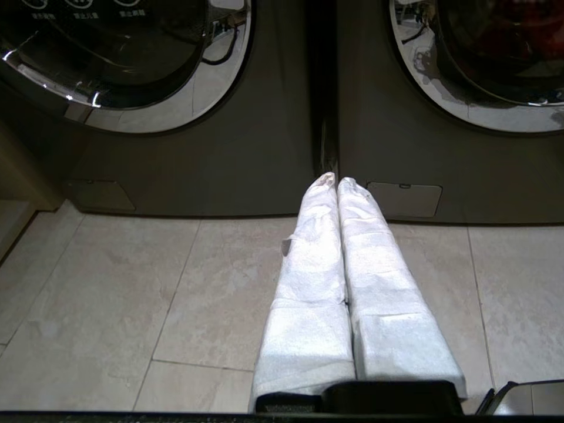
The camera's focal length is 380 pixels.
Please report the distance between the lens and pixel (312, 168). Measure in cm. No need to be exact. 88 centimetres
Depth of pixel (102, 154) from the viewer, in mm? 868 millimetres
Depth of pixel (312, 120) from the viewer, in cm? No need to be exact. 79 centimetres
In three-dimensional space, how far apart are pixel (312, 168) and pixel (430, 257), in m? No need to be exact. 0.35 metres
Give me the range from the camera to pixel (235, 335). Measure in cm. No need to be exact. 82 centimetres
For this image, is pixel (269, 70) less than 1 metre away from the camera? yes
